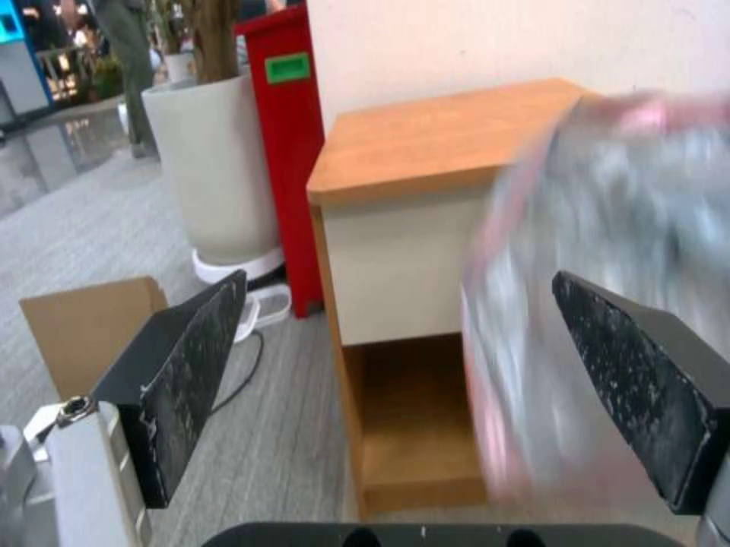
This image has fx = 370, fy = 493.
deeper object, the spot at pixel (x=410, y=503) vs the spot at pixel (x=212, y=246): the spot at pixel (x=212, y=246)
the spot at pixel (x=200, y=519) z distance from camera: 648 millimetres
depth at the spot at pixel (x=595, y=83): 683 millimetres
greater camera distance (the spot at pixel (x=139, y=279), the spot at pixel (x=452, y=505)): the spot at pixel (x=139, y=279)
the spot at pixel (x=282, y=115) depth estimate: 860 millimetres
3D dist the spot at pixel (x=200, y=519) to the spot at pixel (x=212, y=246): 599 millimetres
